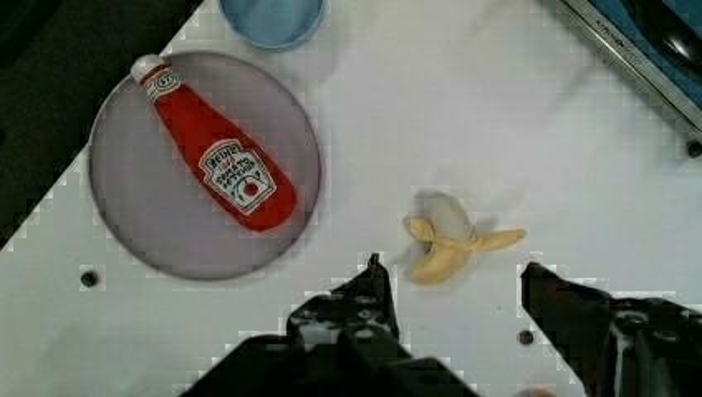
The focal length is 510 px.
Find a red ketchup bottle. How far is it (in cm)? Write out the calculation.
Pixel: (212, 154)
Edges: (187, 163), (229, 121)
Apparent size = √((229 − 187)² + (163 − 121)²) = 59 px
True size ≈ 6.1 cm
Depth = focal length × true size ÷ apparent size = 510 × 6.1 ÷ 59 = 52.7 cm
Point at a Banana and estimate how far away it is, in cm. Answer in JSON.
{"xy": [451, 240], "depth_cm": 56.1}
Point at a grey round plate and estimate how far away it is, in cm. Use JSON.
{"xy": [139, 224], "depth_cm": 56.8}
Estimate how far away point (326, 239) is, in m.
0.58
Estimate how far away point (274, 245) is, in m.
0.57
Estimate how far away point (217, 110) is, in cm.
56.9
